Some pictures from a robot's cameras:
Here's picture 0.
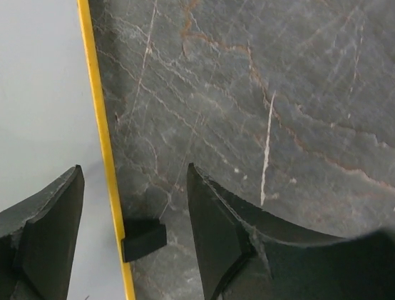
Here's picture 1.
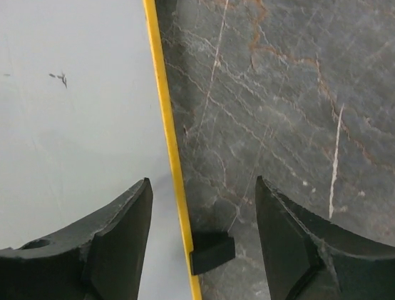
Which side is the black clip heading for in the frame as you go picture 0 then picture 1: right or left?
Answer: right
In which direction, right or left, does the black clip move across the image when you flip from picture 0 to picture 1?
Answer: right
